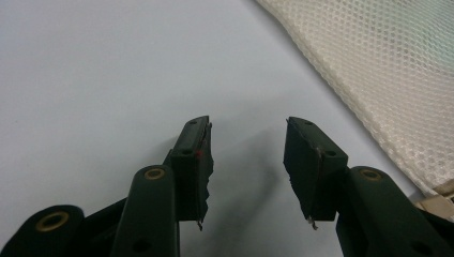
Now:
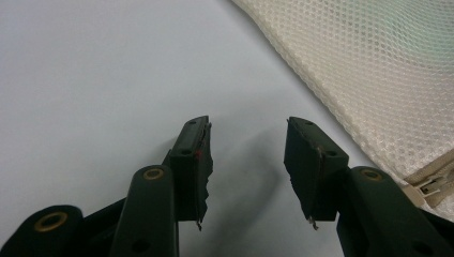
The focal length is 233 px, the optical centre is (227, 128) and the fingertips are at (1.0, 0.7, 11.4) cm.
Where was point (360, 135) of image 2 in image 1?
[388, 142]
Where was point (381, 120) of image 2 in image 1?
[410, 128]
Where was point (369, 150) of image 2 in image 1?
[397, 158]
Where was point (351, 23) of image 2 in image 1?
[380, 30]
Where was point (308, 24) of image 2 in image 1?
[337, 29]
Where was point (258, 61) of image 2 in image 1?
[285, 64]
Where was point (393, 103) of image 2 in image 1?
[422, 112]
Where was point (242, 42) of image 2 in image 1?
[269, 45]
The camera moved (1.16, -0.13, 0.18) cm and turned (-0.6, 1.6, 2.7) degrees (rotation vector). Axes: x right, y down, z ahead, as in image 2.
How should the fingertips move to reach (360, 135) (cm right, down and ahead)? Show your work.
In image 1: (388, 142)
Lens distortion: small
Corrected for the turn = (388, 142) rotated by (0.6, -1.6, -2.7) degrees = (379, 132)
Disparity in x = 379 - 360 = 19 px
Pixels from centre = 379 - 227 = 152 px
Depth = (focal length * move right - pixels from centre * move ahead) / disparity = (233 * 1.16 - 152 * 0.18) / 19 = (270.28 - 27.36) / 19 = 242.92 / 19 = 12.8 cm
Right of the camera = (x - centre x) * depth / focal length = (360 - 227) * 12.8 / 233 = 7.3 cm
Down from the camera = (y - centre y) * depth / focal length = (135 - 128) * 12.8 / 233 = 0.4 cm
From the fingertips = (right, down, depth) - fingertips = (7.3, 0.4, 12.8) - (1.0, 0.7, 11.4) = (6.3, -0.3, 1.4) cm
Between the fingers? no
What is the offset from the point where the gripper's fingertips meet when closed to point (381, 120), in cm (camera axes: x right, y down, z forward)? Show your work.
In image 1: (410, 128)
Lens distortion: small
Corrected for the turn = (410, 128) rotated by (0.6, -1.6, -2.7) degrees = (399, 117)
Disparity in x = 399 - 381 = 18 px
Pixels from centre = 399 - 227 = 172 px
Depth = (focal length * move right - pixels from centre * move ahead) / disparity = (233 * 1.16 - 172 * 0.18) / 18 = (270.28 - 30.96) / 18 = 239.32 / 18 = 13.3 cm
Right of the camera = (x - centre x) * depth / focal length = (381 - 227) * 13.3 / 233 = 8.8 cm
Down from the camera = (y - centre y) * depth / focal length = (120 - 128) * 13.3 / 233 = -0.5 cm
From the fingertips = (right, down, depth) - fingertips = (8.8, -0.5, 13.3) - (1.0, 0.7, 11.4) = (7.8, -1.2, 1.9) cm
Between the fingers? no
